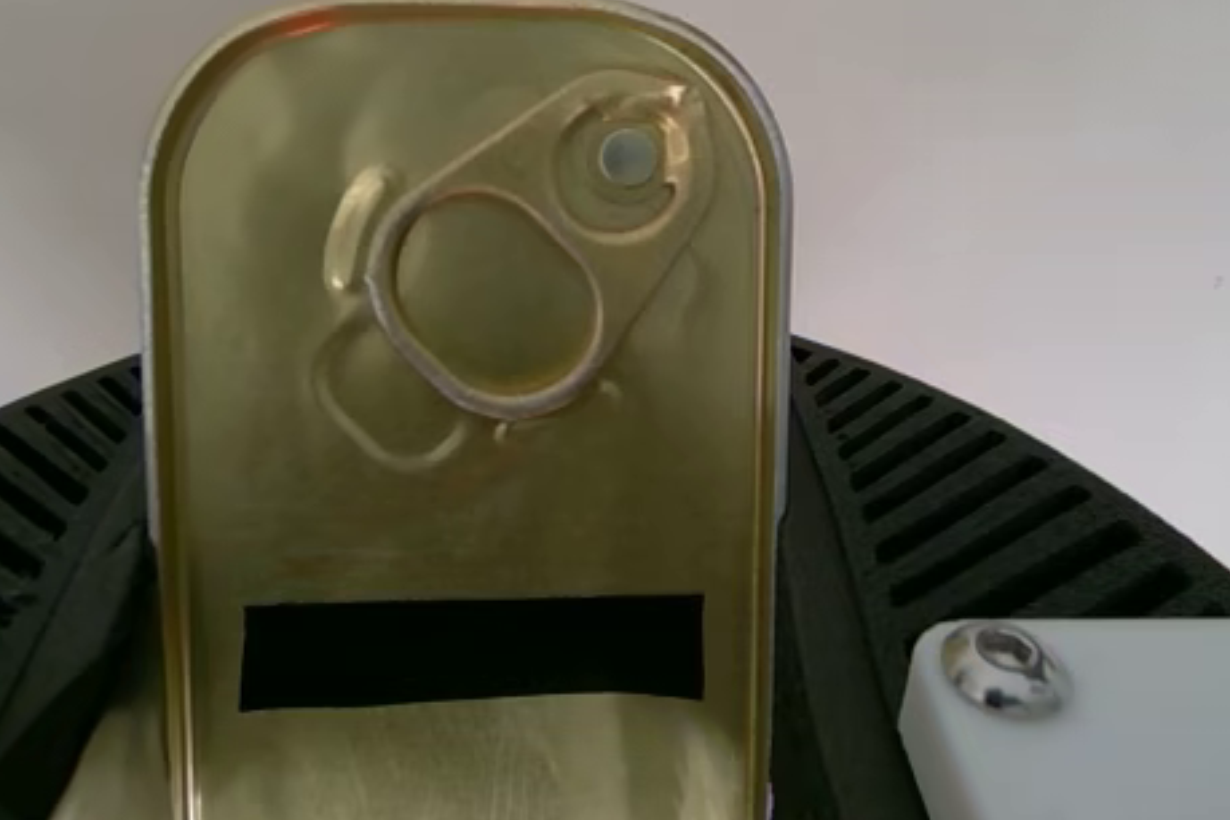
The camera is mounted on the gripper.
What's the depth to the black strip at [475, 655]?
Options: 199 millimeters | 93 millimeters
93 millimeters
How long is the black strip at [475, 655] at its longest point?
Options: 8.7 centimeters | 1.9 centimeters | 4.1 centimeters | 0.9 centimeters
4.1 centimeters
